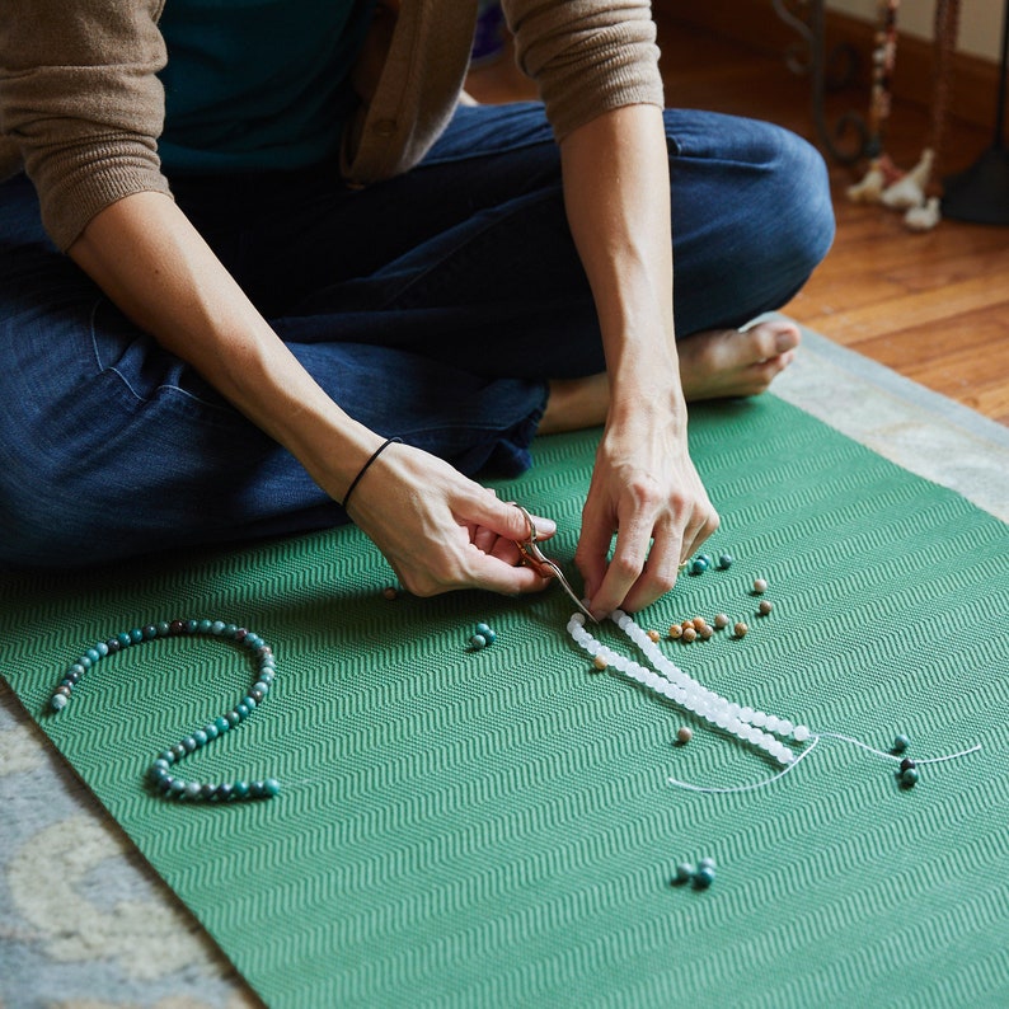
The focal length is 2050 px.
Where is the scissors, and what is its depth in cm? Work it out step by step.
Position in the image: (545, 562)
Edges: (512, 502), (594, 623)
Span in the image = √((594 − 512)² + (623 − 502)²) = 146 px
True span ≈ 9.6 cm
Depth = focal length × true span ÷ span in the image = 2050 × 9.6 ÷ 146 = 134.8 cm
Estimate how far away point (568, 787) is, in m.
1.207
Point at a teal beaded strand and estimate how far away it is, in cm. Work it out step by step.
Position in the image: (210, 728)
Edges: (116, 634), (273, 794)
Span in the image = √((273 − 116)² + (794 − 634)²) = 224 px
True span ≈ 14.0 cm
Depth = focal length × true span ÷ span in the image = 2050 × 14.0 ÷ 224 = 128.1 cm
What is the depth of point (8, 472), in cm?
132.7
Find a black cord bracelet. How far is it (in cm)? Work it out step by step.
Position in the image: (366, 468)
Edges: (343, 508), (390, 439)
Span in the image = √((390 − 343)² + (508 − 439)²) = 83 px
True span ≈ 5.3 cm
Depth = focal length × true span ÷ span in the image = 2050 × 5.3 ÷ 83 = 130.9 cm
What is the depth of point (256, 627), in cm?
135.4
